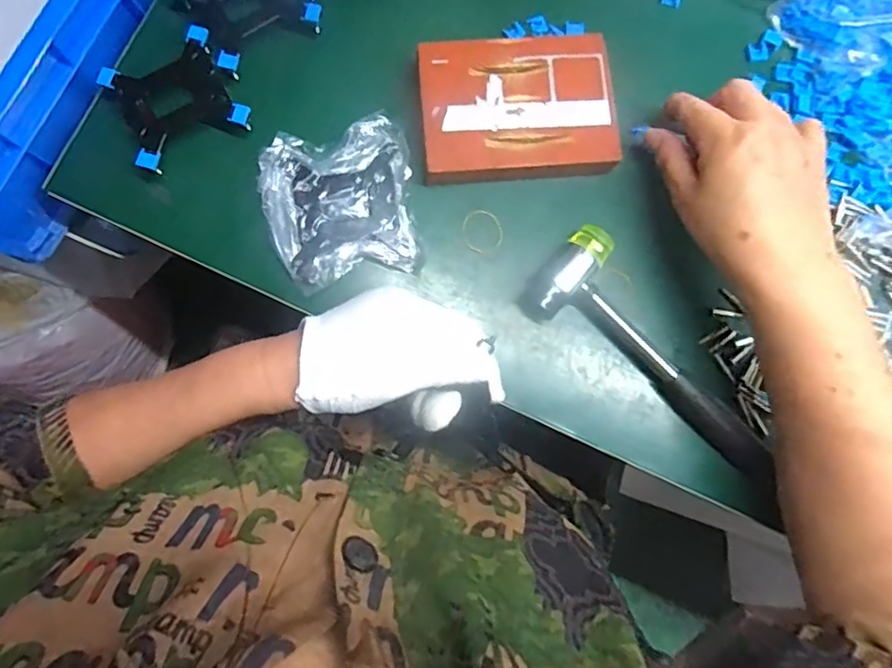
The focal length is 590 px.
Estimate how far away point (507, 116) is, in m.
0.423
